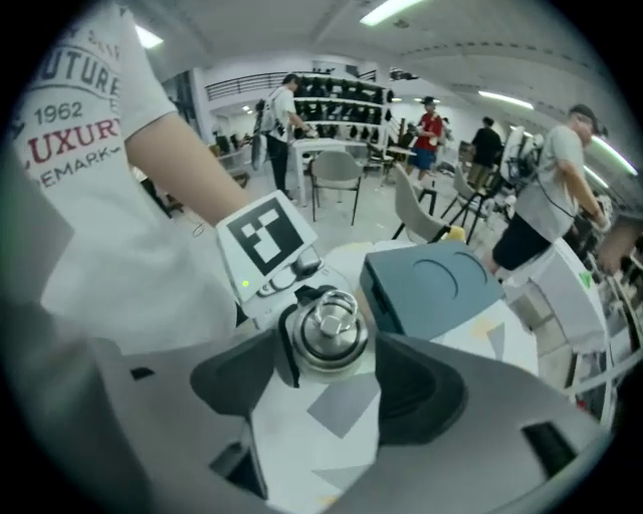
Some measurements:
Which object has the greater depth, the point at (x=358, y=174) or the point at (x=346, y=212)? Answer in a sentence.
The point at (x=346, y=212) is the farther one.
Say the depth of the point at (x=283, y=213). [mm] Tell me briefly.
Estimated at 133 millimetres.
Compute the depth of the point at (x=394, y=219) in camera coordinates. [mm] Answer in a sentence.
I'd estimate 1765 millimetres.
